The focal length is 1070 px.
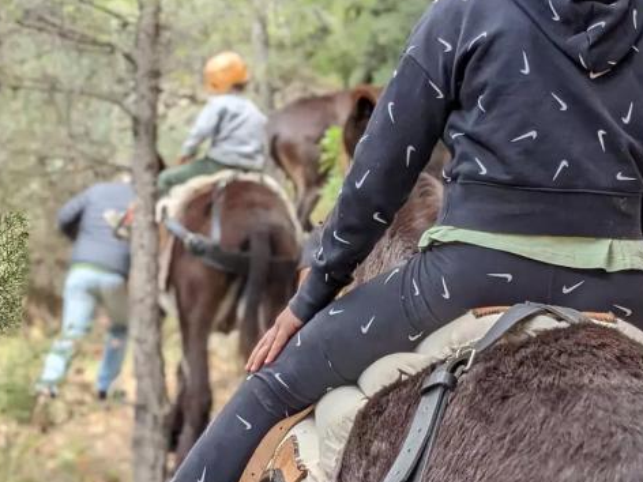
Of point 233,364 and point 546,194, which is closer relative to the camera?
point 546,194

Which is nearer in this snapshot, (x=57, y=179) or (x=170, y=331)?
(x=57, y=179)

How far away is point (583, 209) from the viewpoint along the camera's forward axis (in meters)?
2.41

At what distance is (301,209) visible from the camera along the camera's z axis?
1008cm

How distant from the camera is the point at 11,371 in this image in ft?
22.3

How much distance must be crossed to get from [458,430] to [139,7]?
12.7ft

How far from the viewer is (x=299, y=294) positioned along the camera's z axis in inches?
110

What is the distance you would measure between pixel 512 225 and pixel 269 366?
0.76 metres

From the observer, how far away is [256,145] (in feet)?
24.9

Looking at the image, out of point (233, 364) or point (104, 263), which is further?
point (233, 364)

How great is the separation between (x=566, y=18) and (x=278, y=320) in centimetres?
105

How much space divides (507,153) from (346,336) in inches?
23.2

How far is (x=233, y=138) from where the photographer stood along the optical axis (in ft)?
24.7

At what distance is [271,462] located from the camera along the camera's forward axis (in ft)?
9.03

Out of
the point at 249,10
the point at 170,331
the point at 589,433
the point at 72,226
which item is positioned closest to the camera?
the point at 589,433

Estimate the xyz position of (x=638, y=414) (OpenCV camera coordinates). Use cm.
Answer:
(61, 34, 208)

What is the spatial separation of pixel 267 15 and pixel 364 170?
6.16m

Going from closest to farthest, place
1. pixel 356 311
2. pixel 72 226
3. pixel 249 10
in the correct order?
pixel 356 311 < pixel 249 10 < pixel 72 226

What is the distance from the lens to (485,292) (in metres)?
2.45

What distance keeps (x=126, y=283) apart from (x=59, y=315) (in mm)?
3501

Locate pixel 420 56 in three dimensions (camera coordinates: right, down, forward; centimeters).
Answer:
(23, -42, 245)

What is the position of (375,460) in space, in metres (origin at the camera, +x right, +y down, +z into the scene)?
(0.12, 0.50, 2.44)

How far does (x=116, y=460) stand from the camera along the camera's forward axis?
8.71 m
